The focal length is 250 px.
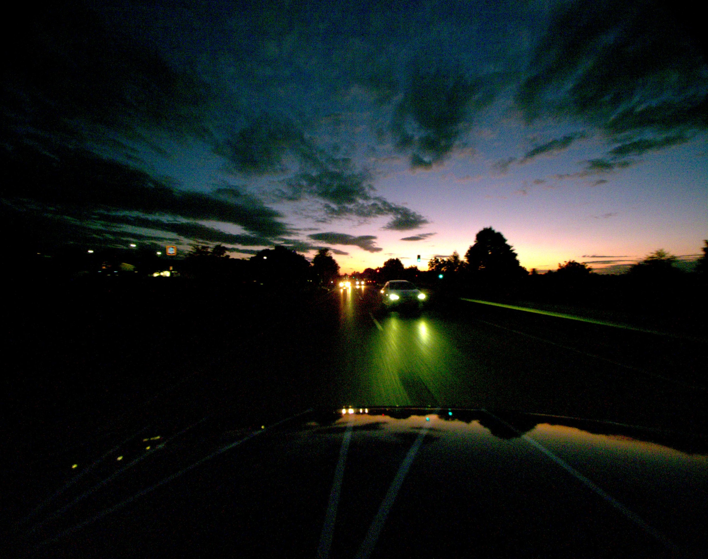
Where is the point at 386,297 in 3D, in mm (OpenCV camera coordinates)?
(1754, 828, 13863)

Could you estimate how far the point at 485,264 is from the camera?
45833 millimetres

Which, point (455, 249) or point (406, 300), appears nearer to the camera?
point (406, 300)

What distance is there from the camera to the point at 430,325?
8.61 metres

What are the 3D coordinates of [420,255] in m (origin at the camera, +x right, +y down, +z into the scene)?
(13.04, -5.26, 49.73)

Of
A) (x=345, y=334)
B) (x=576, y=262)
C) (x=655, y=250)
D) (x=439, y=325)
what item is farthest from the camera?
(x=576, y=262)

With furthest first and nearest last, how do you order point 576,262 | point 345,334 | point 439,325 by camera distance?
1. point 576,262
2. point 439,325
3. point 345,334

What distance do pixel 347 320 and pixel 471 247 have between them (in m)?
44.2

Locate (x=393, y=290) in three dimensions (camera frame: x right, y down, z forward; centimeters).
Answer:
(221, 45, 1461)

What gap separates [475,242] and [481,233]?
7.90 feet

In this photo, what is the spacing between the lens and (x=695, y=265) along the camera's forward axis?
54.2m

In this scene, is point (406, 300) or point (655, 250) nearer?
point (406, 300)

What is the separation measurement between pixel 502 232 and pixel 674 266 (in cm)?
4839

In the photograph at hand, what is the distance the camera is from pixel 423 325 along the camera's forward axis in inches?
342

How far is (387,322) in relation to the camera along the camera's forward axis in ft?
31.2

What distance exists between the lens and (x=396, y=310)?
13.0 metres

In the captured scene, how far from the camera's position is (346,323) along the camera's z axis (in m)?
9.43

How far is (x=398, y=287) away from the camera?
15830mm

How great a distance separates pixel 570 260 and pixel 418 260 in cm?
6282

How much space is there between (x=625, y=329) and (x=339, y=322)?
764 cm

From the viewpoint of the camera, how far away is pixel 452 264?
173 feet

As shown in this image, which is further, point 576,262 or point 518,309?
point 576,262

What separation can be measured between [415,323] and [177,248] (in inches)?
3033
